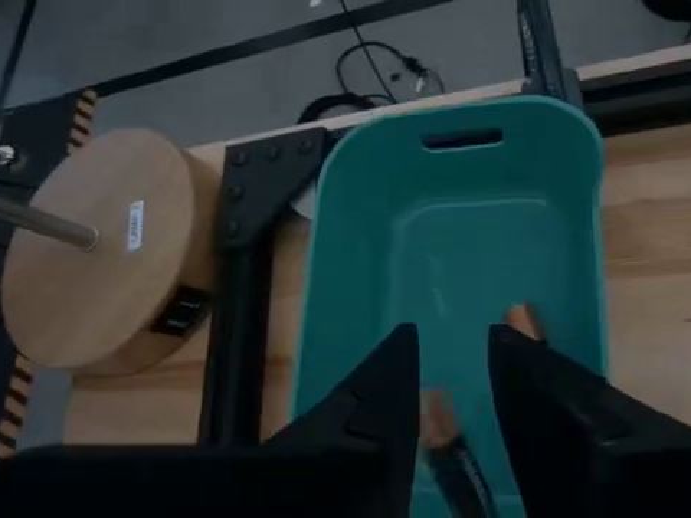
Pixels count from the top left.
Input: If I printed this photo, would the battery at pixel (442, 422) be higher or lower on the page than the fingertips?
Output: Lower
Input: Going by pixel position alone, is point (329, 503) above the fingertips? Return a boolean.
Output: False
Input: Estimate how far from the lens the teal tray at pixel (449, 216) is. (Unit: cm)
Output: About 22.2 centimetres
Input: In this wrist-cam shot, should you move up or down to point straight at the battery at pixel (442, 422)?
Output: Down
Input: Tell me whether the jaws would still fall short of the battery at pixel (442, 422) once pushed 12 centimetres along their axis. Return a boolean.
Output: False
